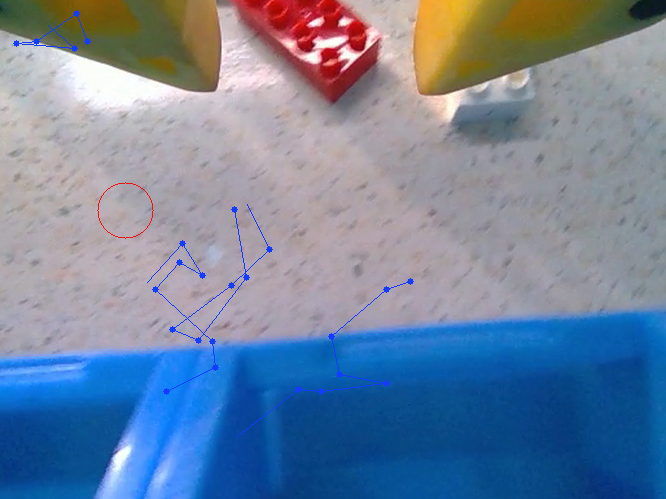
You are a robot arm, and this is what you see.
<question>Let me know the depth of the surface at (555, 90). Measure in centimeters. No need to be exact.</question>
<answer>23 cm</answer>
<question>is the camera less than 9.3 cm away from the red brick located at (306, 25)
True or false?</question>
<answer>false</answer>
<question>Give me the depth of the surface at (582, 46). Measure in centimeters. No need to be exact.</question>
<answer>7 cm</answer>
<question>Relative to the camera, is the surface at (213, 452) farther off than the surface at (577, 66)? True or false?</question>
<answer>false</answer>
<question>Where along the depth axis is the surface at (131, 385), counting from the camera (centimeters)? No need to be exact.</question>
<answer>16 cm</answer>
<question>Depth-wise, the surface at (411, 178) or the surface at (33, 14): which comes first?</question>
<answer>the surface at (33, 14)</answer>
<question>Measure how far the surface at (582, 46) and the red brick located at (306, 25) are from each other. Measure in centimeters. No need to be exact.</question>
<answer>16 cm</answer>
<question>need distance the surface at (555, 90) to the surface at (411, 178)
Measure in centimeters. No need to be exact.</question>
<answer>8 cm</answer>
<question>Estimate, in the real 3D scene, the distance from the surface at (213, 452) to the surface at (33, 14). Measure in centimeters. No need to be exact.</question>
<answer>10 cm</answer>
